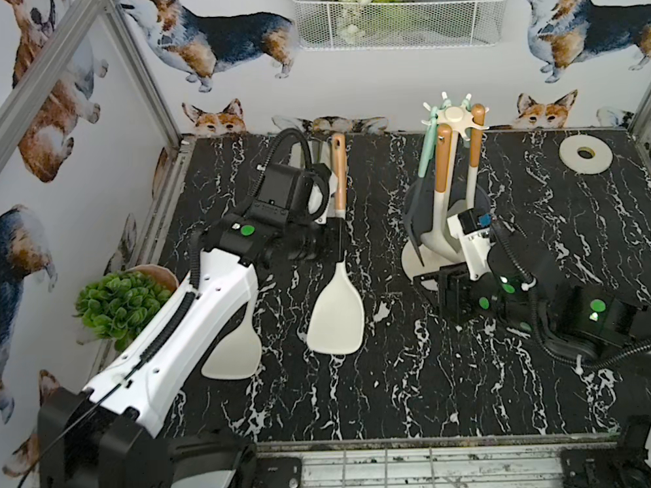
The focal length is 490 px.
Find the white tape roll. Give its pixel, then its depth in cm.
(601, 160), 118.0 cm
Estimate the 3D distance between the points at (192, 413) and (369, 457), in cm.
30.4
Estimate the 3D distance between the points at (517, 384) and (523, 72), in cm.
67.6
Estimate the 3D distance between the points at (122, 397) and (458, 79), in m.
0.94
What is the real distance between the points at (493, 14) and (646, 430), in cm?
76.0
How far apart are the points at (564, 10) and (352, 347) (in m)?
0.80
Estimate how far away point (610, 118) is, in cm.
126.1
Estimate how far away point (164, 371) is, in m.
0.44
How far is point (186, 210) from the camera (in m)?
1.09
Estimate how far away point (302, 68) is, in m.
1.13
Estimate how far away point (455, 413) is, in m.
0.82
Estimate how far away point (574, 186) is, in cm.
113.6
